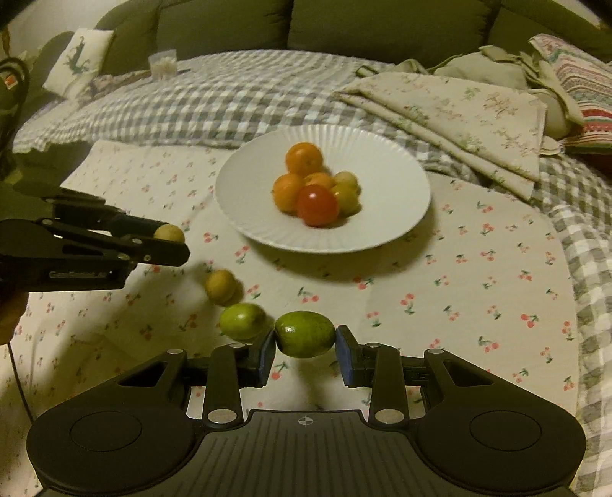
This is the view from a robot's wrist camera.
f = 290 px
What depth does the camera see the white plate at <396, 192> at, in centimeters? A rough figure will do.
27

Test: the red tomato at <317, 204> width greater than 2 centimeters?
yes

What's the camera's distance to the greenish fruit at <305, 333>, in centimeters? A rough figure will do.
13

